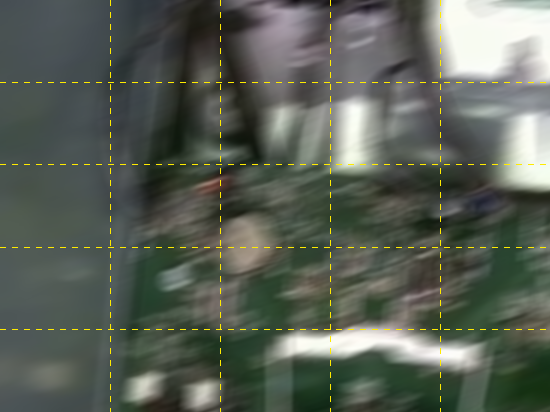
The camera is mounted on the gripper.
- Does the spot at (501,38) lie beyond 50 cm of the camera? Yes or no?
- No
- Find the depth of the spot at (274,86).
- About 31.6 cm
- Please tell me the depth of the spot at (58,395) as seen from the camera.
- About 23.0 cm
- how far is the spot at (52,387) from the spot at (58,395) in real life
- About 0.7 cm
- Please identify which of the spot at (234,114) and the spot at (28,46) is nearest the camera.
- The spot at (28,46)
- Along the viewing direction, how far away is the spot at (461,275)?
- About 27.8 cm
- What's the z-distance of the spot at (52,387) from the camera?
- About 22.5 cm
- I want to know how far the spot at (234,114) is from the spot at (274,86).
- About 2.1 cm
